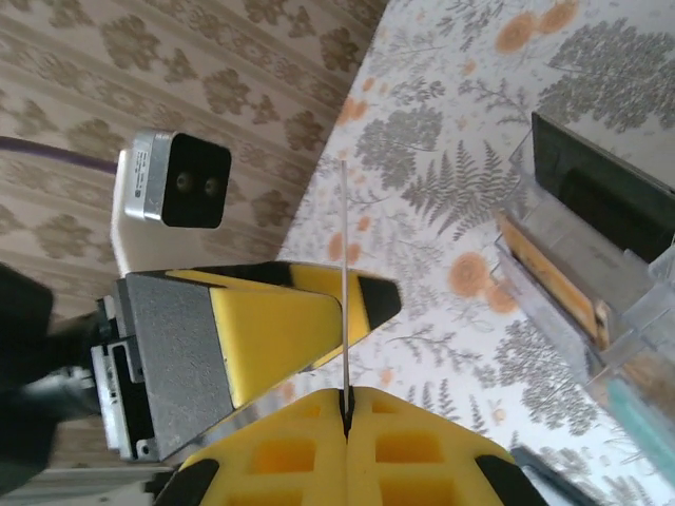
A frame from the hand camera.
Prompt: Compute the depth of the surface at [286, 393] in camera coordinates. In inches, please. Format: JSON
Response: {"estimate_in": 21}

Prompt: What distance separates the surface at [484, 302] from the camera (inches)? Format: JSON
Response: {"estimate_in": 13}

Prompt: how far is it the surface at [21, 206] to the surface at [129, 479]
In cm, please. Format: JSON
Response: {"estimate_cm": 38}

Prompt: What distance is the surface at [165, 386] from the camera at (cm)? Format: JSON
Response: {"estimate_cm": 12}

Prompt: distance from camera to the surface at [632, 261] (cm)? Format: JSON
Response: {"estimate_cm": 19}

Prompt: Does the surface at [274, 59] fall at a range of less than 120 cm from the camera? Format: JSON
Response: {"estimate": true}

